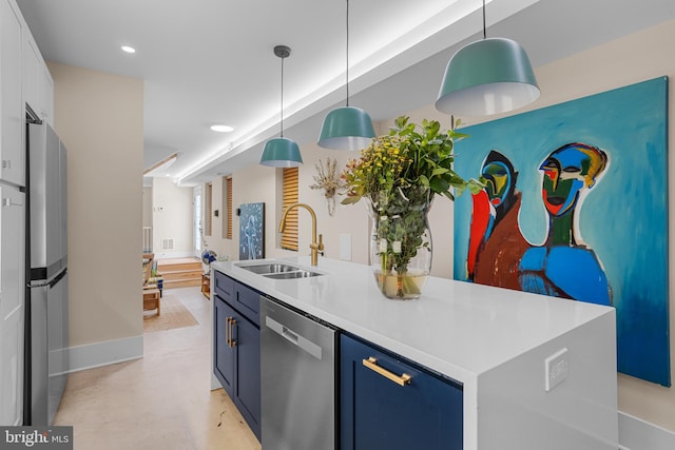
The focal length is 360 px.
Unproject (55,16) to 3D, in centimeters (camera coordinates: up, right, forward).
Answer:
(130, -176, 222)

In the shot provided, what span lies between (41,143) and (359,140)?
175 cm

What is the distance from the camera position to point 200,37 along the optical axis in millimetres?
2430

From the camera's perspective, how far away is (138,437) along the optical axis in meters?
2.09

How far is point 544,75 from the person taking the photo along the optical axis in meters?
2.12

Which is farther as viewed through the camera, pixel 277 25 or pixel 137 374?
pixel 137 374

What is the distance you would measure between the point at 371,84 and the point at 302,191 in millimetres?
2245

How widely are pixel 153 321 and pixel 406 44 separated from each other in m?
4.18

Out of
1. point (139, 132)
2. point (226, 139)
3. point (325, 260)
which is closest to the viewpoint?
point (325, 260)

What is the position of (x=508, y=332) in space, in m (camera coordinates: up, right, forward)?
(-0.31, 0.50, 1.04)

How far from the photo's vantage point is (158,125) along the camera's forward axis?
4574 mm

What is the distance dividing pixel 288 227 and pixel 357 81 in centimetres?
275

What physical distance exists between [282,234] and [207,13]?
341 centimetres

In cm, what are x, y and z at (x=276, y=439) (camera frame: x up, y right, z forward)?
(-99, -28, 163)

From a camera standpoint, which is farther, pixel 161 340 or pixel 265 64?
pixel 161 340

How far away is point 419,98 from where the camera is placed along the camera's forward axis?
2760 millimetres

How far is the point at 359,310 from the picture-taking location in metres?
1.29

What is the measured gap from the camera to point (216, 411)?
2361 mm

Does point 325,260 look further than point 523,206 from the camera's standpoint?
Yes

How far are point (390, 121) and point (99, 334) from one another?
127 inches

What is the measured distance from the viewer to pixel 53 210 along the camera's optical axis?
2.14 meters

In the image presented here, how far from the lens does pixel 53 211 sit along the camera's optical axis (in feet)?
7.04

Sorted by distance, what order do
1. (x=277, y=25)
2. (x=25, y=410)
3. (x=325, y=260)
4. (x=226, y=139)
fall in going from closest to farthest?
(x=25, y=410) → (x=277, y=25) → (x=325, y=260) → (x=226, y=139)
